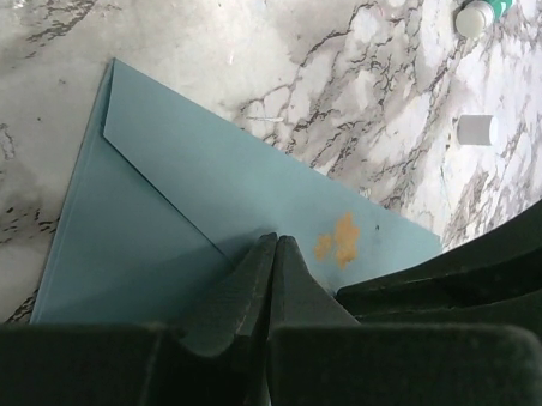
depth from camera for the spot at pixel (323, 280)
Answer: 18.2 cm
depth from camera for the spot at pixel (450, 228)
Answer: 30.4 cm
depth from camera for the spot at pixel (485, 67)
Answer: 33.4 cm
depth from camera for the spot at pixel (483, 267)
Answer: 13.8 cm
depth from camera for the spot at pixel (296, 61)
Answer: 15.9 cm
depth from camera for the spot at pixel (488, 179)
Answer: 37.0 cm
